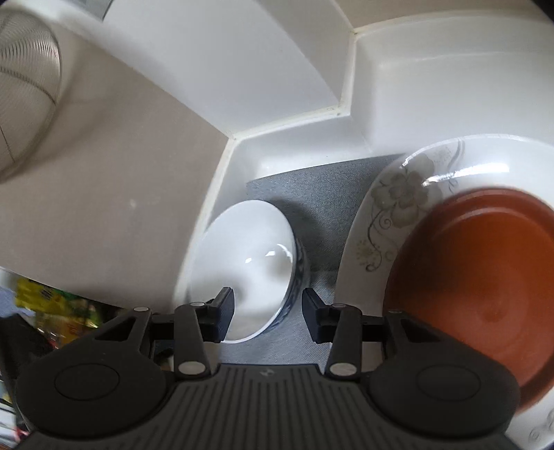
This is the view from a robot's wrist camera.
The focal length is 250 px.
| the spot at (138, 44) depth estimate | 0.162 m. |
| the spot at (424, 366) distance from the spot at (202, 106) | 0.278 m. |
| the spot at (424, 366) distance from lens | 0.052 m. |
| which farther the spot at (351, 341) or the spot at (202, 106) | The spot at (202, 106). |
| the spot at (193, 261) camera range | 0.258 m. |
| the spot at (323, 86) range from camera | 0.189 m. |
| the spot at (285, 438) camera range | 0.037 m. |
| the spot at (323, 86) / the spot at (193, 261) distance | 0.208 m. |
